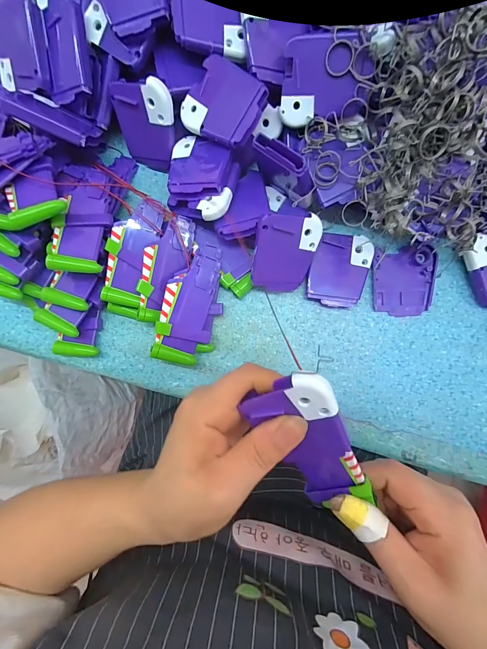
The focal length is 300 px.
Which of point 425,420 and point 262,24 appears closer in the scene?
point 262,24

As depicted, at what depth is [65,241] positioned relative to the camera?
0.234m

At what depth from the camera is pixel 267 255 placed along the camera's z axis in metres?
0.239

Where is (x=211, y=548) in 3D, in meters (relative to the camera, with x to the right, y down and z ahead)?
(-0.026, 0.178, 0.238)

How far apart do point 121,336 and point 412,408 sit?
26.2cm

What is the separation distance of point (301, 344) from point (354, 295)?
61mm

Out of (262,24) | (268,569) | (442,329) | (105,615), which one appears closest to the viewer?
(105,615)

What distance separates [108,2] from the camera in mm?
214

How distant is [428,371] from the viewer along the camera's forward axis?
0.256 meters

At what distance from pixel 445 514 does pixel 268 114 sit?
0.298 m

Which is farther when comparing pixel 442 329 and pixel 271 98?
pixel 442 329

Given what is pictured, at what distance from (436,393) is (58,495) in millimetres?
318

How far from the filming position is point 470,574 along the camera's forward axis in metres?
0.165

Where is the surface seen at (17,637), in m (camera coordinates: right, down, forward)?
(-0.141, 0.195, 0.187)

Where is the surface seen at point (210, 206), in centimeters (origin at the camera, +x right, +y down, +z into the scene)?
(-2.6, -9.0, 22.9)

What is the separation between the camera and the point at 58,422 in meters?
0.565

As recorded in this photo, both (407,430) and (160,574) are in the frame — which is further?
(407,430)

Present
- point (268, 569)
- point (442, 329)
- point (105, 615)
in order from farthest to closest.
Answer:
point (442, 329) → point (268, 569) → point (105, 615)

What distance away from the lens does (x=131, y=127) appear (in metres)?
0.249

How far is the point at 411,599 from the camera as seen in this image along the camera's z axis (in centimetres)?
17.2

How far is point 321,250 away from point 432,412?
6.55 inches

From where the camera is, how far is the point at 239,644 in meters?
0.166
